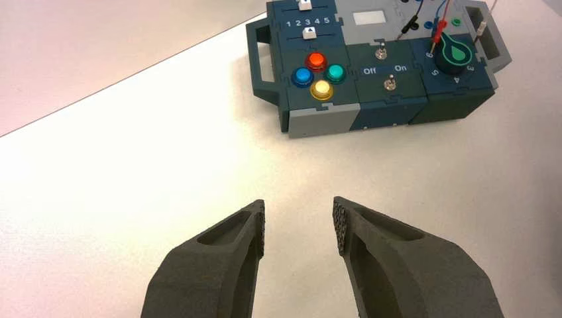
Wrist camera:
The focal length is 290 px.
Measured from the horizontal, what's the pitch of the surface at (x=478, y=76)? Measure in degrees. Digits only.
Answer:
0
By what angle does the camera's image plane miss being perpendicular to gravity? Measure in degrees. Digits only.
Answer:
18
